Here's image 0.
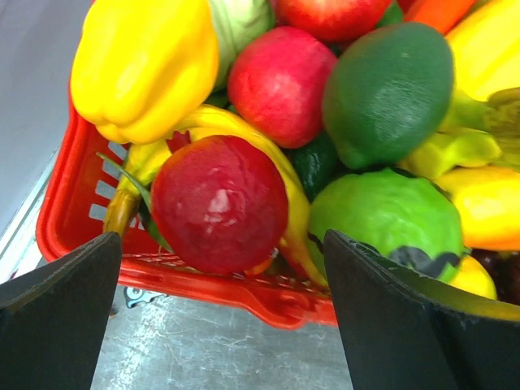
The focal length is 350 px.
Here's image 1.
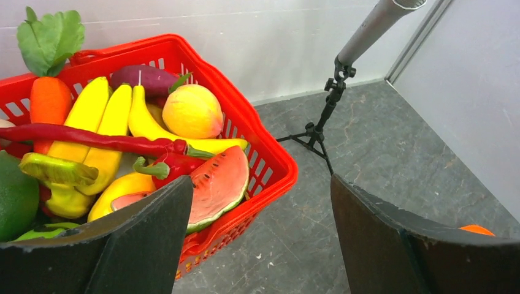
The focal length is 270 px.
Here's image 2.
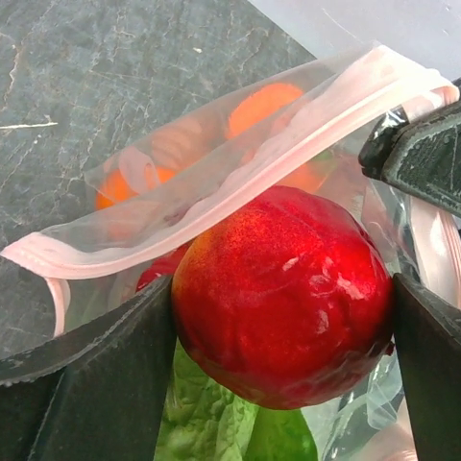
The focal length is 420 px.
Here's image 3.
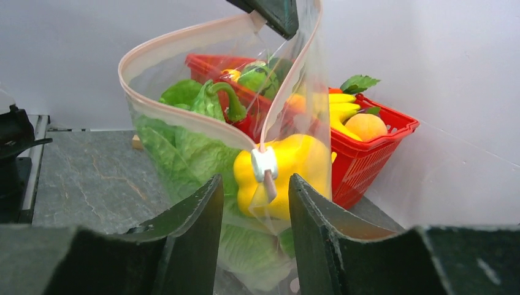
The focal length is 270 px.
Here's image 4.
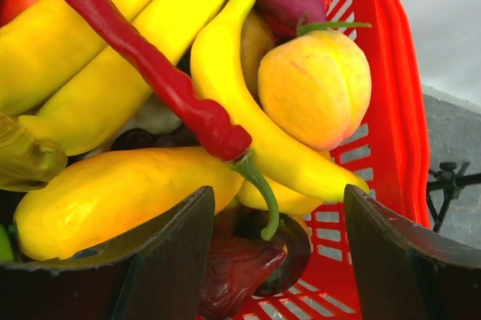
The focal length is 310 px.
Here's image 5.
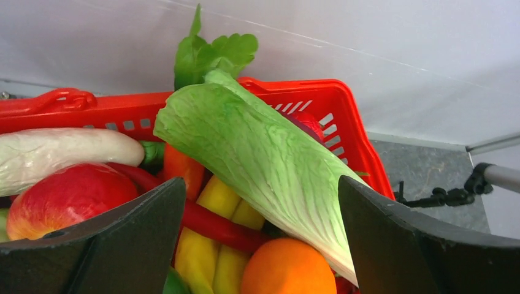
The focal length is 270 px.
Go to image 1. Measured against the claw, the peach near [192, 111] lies left.
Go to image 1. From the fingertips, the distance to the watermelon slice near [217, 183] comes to 14.2 centimeters.
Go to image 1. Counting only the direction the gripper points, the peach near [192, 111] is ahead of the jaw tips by 17.1 centimeters.
